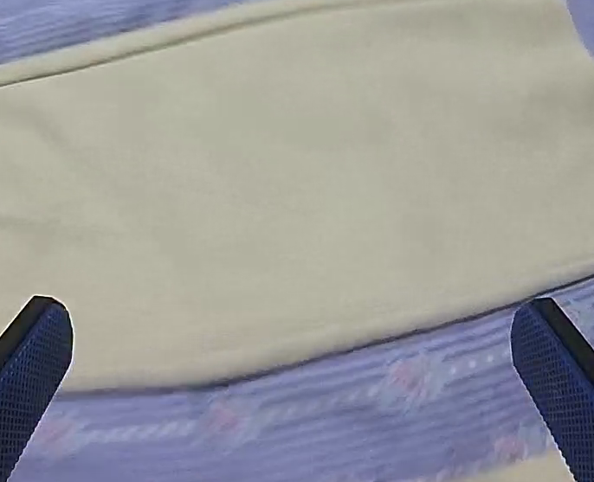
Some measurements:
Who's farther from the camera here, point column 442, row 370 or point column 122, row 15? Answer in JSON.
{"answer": "point column 122, row 15"}

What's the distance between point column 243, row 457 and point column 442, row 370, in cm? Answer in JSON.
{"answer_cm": 10.3}

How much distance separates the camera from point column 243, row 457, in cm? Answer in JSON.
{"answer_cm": 23.7}

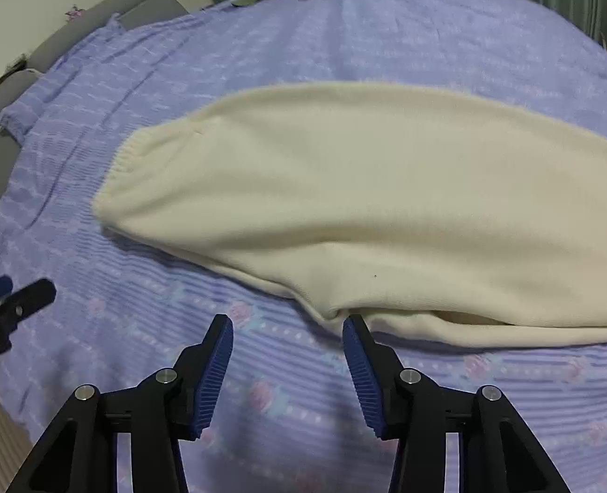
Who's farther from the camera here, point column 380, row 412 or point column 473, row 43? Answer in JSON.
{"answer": "point column 473, row 43"}

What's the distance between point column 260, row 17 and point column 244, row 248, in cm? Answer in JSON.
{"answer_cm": 82.0}

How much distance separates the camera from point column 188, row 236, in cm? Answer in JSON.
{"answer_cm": 23.4}

